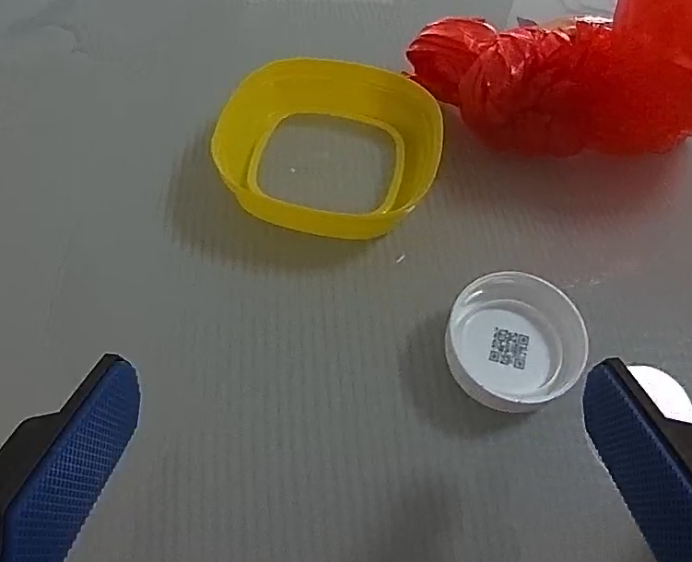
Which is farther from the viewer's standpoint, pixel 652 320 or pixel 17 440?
pixel 652 320

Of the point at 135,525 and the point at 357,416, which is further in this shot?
the point at 357,416

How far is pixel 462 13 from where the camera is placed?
0.265 meters

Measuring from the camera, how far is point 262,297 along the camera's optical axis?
16.7cm

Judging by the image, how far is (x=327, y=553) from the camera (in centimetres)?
12.9

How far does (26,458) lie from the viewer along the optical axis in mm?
76

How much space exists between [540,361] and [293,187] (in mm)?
98

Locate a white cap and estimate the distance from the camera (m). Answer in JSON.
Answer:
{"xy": [517, 349], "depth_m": 0.158}

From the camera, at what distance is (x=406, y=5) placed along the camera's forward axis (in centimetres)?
26.3

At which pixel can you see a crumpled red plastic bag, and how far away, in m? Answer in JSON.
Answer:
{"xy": [601, 75], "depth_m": 0.168}

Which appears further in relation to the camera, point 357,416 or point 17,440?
point 357,416

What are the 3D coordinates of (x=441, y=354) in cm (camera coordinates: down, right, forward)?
(2.1, 2.7, 16.1)

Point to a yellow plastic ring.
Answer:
(329,158)

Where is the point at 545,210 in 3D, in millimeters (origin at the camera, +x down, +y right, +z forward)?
(-24, 72, 194)

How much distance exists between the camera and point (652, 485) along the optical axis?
0.081m

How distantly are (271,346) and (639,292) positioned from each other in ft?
0.406

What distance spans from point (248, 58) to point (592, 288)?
0.168 meters

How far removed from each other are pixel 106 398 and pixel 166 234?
0.283 ft

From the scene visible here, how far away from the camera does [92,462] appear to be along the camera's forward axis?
0.092 metres

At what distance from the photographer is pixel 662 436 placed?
0.265 ft
